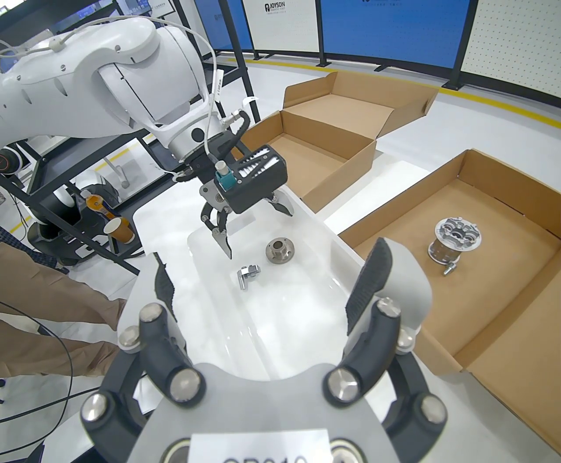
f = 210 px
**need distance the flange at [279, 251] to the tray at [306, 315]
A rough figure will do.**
0.11 m.

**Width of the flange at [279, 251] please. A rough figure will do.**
0.05 m.

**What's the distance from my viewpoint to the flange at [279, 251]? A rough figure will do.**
0.38 m.

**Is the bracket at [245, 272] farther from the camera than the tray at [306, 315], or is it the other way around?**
The bracket.

